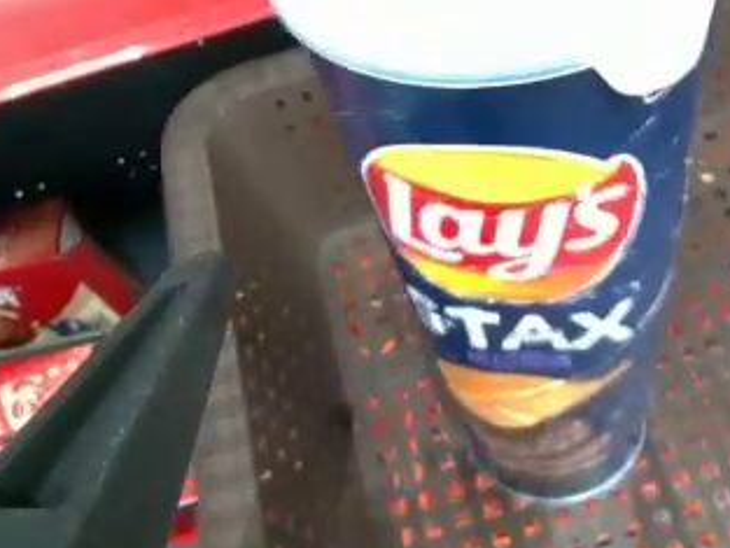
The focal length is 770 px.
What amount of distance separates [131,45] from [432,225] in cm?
19.7

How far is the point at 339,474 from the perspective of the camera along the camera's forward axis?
0.922 ft

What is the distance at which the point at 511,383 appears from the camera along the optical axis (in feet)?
0.61

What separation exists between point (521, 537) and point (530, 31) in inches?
8.87

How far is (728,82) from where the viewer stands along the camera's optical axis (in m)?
0.34

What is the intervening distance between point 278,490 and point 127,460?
0.496ft

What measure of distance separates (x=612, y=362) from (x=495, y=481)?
0.12 metres

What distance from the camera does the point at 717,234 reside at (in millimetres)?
323

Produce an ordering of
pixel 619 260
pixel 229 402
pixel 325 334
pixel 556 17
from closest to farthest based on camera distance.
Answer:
pixel 556 17
pixel 619 260
pixel 229 402
pixel 325 334

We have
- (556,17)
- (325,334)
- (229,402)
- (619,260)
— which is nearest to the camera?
(556,17)

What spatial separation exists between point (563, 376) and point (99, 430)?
0.12 metres

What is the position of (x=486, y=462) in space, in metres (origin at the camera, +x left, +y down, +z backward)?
(-0.045, 0.070, -0.275)

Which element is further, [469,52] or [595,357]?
[595,357]

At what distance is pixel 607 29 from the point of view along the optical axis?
9.8 cm

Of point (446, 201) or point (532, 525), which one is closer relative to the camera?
point (446, 201)

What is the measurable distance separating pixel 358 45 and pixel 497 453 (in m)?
0.17

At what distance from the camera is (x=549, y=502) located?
0.925 feet

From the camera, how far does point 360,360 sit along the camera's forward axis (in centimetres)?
32.7

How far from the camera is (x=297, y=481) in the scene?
24.7cm

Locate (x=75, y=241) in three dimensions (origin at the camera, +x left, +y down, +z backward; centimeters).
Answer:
(21.2, -2.4, -60.6)

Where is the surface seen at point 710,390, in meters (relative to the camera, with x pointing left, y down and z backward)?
(-0.138, 0.047, -0.288)

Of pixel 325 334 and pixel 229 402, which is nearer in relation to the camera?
pixel 229 402

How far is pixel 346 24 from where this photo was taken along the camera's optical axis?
0.11 metres
